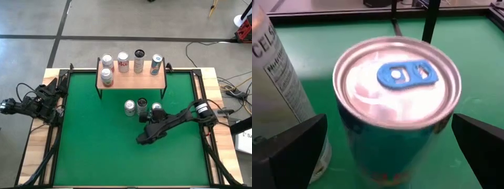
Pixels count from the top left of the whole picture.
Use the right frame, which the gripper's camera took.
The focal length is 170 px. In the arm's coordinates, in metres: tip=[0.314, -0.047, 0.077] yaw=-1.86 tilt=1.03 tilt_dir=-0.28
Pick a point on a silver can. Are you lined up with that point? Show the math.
Silver can: at (253, 79)
Spot straight below the gripper: (388, 163)
Gap right in the image ≈ -0.066 m
Gap up in the image ≈ -0.001 m
Image right, in the arm's axes = (cos(yaw), sin(yaw)) = (cos(-1.86), sin(-1.86)) = (-0.285, -0.958)
Image up, in the arm's axes = (-sin(yaw), cos(yaw)) = (0.958, -0.285)
Move = gap right × image right + gap up × image up = -0.066 × (-0.285, -0.958) + (-0.001) × (0.958, -0.285) = (0.018, 0.064) m
Goal = tip + move = (0.314, -0.047) + (0.018, 0.064) = (0.332, 0.017) m
Distance to move = √(0.018² + 0.064²) = 0.066 m
Lined up (within 0.02 m)? 0.066 ≥ 0.02, so no
